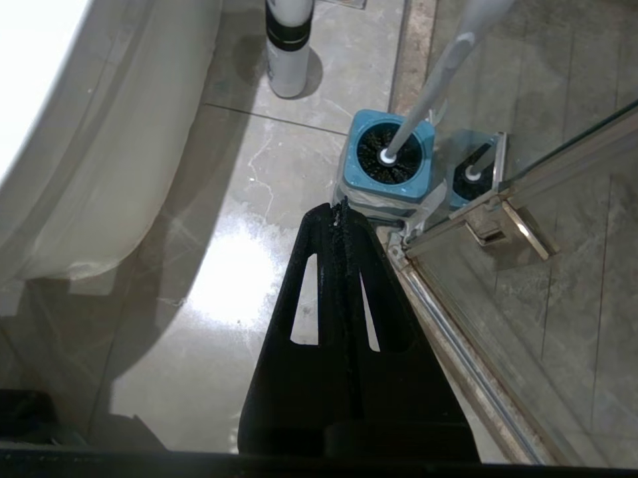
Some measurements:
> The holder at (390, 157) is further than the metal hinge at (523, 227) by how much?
Just about 18.3 centimeters.
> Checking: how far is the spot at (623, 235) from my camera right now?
Approximately 28.2 centimeters.
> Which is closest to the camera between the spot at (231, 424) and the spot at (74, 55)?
The spot at (74, 55) is the nearer one.
